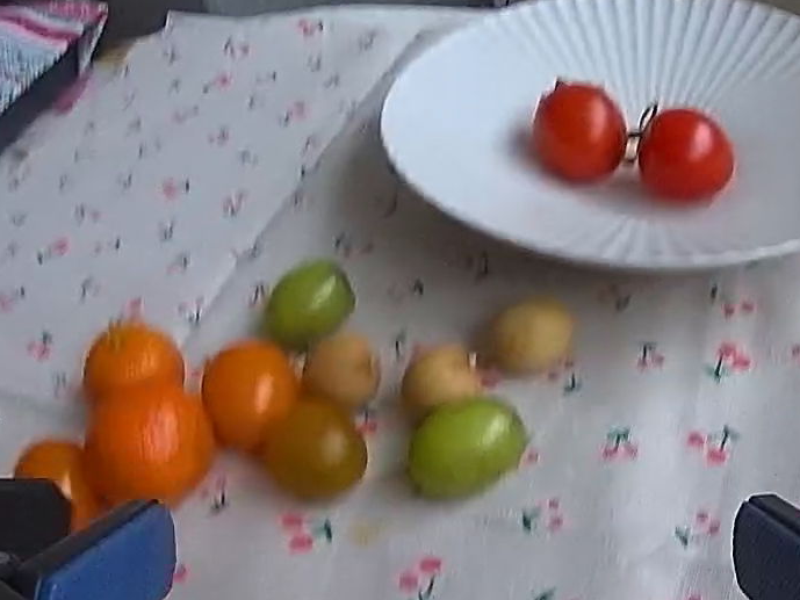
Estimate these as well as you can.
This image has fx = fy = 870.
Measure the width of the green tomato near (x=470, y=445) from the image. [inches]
1.4
